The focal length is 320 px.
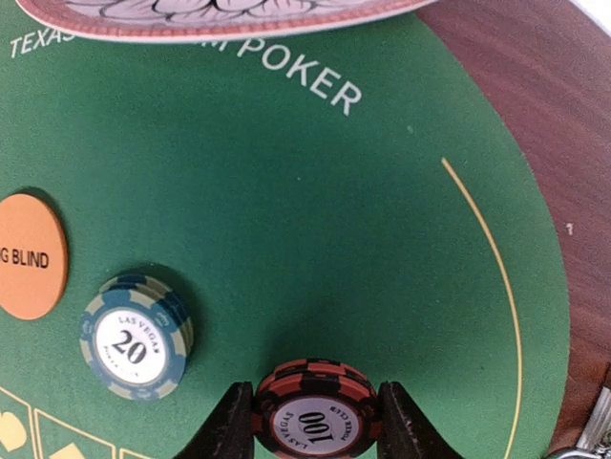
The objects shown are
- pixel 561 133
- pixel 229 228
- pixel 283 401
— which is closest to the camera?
pixel 283 401

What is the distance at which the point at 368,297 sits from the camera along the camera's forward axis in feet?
0.356

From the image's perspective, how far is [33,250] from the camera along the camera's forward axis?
91 millimetres

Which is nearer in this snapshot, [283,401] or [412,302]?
[283,401]

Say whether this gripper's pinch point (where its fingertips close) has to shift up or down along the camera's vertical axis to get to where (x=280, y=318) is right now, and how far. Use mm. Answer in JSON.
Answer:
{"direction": "up", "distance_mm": 24}

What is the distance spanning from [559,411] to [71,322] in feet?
0.793

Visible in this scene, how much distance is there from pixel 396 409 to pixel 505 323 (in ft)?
0.240

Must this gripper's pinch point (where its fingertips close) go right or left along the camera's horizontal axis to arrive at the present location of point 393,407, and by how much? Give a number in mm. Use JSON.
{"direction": "right", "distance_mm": 21}

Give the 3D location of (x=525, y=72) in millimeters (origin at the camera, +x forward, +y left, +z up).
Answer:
(121, -105, 76)

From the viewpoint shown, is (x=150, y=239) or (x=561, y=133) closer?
(x=150, y=239)

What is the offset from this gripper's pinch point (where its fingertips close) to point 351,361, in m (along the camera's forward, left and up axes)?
(0.016, -0.013, 0.007)

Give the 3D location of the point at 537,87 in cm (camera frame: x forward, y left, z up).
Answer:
(12.2, -11.2, 6.9)

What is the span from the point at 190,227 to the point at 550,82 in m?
0.181

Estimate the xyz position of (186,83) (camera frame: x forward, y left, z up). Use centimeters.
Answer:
(10.2, 4.4, 5.1)

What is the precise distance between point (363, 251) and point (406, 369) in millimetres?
49

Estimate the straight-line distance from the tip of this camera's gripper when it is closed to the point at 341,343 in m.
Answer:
0.023

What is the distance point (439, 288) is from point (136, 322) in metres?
0.106

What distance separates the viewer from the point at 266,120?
0.344 feet

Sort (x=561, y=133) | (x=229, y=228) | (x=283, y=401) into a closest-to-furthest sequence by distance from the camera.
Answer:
(x=283, y=401)
(x=229, y=228)
(x=561, y=133)

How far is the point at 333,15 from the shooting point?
0.073 metres

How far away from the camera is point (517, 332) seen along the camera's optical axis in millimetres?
117

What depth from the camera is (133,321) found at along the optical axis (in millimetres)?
89

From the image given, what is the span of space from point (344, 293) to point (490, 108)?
97mm

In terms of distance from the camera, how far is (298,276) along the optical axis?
0.347ft

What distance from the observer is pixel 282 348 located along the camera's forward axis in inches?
4.13

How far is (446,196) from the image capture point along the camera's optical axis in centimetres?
11.3
